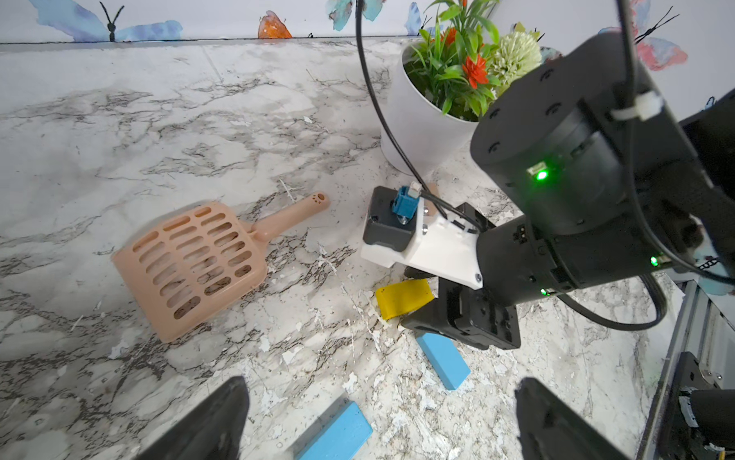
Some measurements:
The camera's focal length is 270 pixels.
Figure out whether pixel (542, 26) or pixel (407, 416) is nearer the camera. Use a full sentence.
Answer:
In the comparison between pixel (407, 416) and pixel (542, 26), the closer to the camera is pixel (407, 416).
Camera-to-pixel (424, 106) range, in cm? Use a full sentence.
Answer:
Measured from the camera, pixel (424, 106) is 29.9cm away.
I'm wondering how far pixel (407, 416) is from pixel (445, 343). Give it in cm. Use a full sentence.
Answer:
The straight-line distance between pixel (445, 343) and pixel (407, 416) is 7.5cm.
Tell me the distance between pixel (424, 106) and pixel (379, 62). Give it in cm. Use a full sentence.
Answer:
The 3D distance between pixel (424, 106) and pixel (379, 62) comes to 27.1cm.
